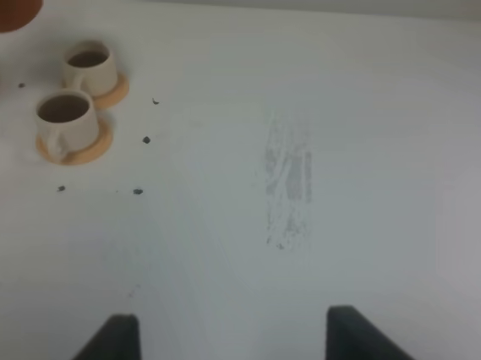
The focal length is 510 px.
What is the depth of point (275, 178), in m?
0.483
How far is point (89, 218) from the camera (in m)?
0.450
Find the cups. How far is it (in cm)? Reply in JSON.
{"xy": [65, 118], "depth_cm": 49.5}
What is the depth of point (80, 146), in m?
0.491
